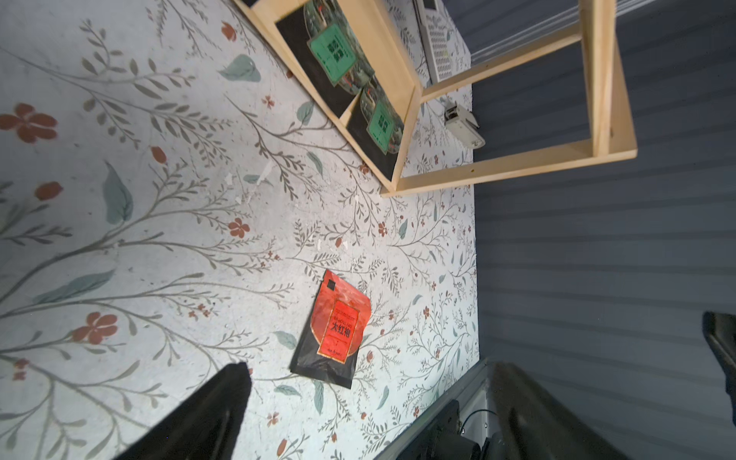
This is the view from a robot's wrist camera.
> How far across, left or right, is the red-orange label at (343, 318) from the jaws? Roughly is fine.
Left by 24 millimeters.
> Along the gripper's pointing direction, would the red-orange label at (343, 318) lie beyond a 200 millimeters advance? Write 1 for yes and 0 for no.
0
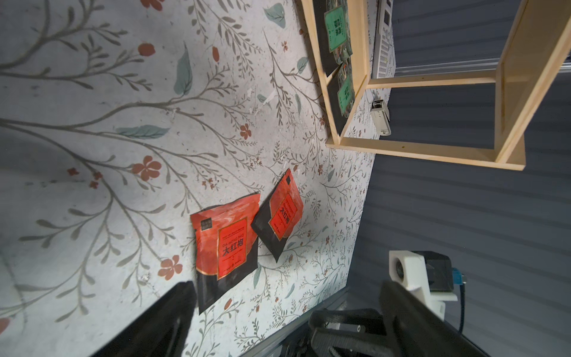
> How far across, left or right, is the red-orange label at (233, 233) from the jaws? Roughly is fine.
Left by 51 millimeters.
> Along the gripper's pointing direction, would the red-orange label at (233, 233) lie beyond a 70 millimeters advance? Write 1 for yes and 0 for no.
1
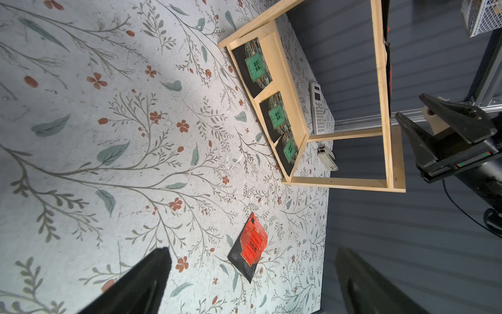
> How far across, left or right, is the red-orange label at (253, 243) from the jaws? Roughly is fine.
Right by 6 millimeters.
> Along the gripper's pointing direction, would the red-orange label at (253, 243) lie beyond a 90 millimeters advance? Write 1 for yes and 0 for no.
1
